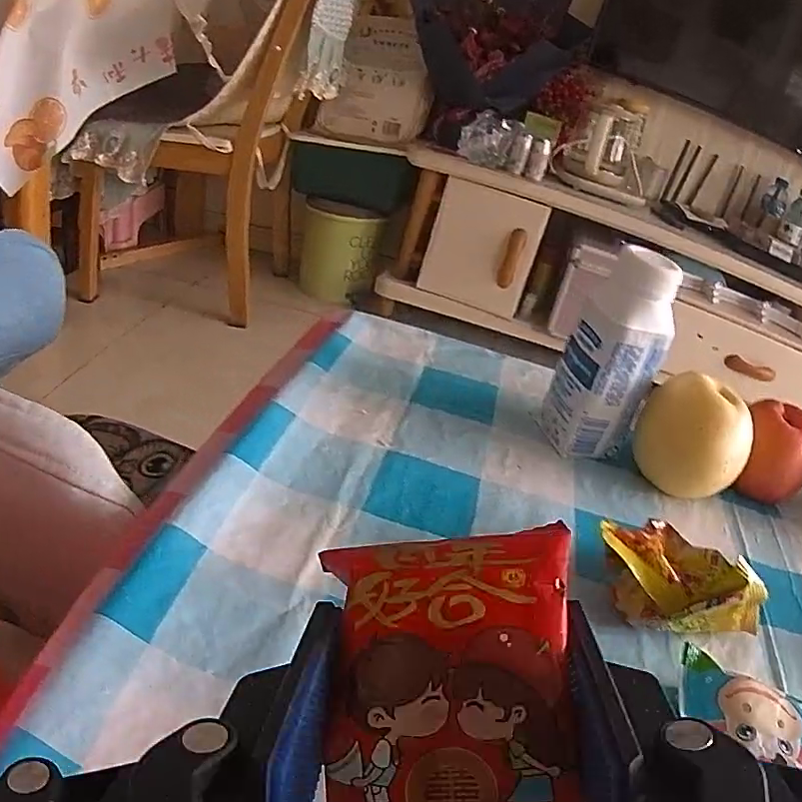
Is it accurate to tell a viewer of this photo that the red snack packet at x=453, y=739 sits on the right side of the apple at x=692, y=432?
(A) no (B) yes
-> (A)
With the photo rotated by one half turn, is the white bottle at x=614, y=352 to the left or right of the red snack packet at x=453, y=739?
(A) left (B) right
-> (A)
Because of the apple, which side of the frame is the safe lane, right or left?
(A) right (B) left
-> (B)
